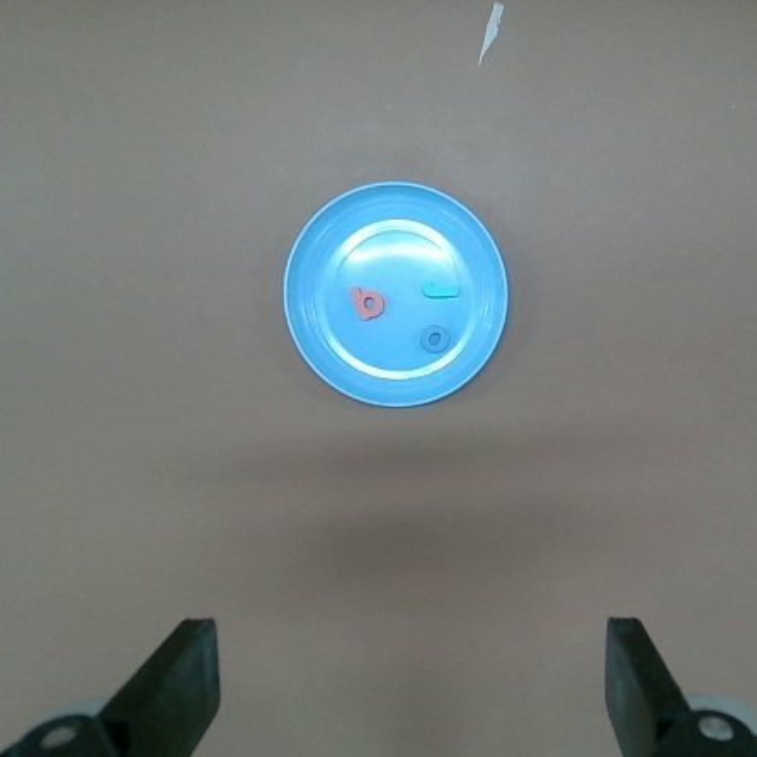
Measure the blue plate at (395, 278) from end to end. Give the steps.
Real size ≈ 19.7 cm
Opposite edges: (396, 182), (396, 405)
Size in the image = 405 - 182 = 223 px
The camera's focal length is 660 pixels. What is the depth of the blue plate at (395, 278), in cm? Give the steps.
Distance = focal length × real size / size in the image = 660 × 19.7 / 223 = 58.3 cm
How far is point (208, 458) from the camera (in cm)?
61.9
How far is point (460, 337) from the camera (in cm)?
60.6
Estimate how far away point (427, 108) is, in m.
0.583
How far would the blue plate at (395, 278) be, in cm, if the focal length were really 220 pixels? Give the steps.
Distance = focal length × real size / size in the image = 220 × 19.7 / 223 = 19.4 cm
